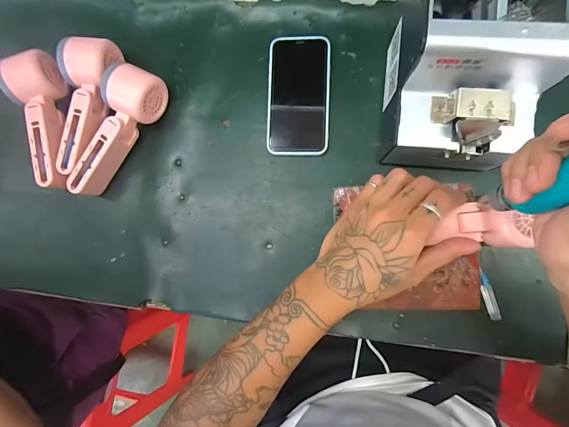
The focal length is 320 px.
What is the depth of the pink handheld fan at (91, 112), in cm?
38.3
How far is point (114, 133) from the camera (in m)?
0.357
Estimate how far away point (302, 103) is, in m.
0.381
